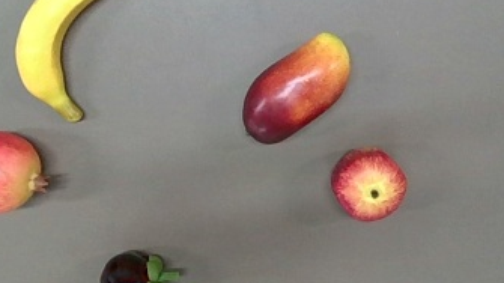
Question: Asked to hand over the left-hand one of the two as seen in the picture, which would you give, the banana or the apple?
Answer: the banana

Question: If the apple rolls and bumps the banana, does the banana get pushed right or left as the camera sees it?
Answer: left

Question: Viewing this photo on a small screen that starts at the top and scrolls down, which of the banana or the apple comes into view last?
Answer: the apple

